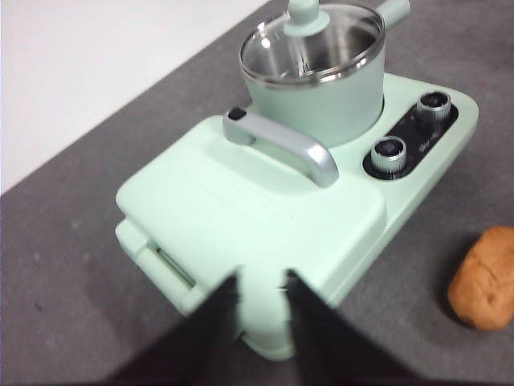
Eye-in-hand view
Find the potato and give the pixel. (483, 277)
Given the gripper's current pointing direction, how far ahead of the fingertips is the flat griddle cover seen at (242, 218)? Round it. 0.20 m
